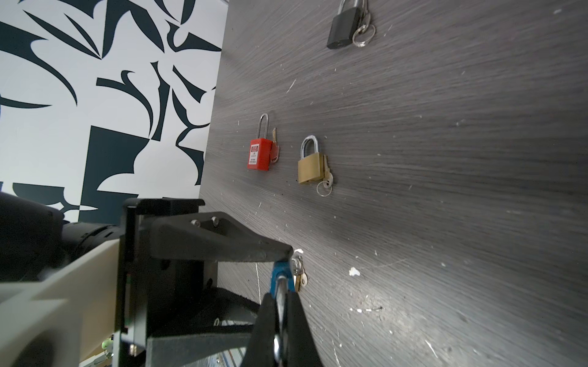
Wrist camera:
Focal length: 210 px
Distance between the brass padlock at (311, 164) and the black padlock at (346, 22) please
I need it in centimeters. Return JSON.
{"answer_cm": 14.1}

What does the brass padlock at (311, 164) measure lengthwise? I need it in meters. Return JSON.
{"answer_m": 0.054}

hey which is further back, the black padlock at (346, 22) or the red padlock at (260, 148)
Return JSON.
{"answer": "red padlock"}

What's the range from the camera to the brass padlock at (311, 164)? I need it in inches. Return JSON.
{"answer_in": 9.1}

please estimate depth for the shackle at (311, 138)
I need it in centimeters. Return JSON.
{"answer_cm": 24.2}

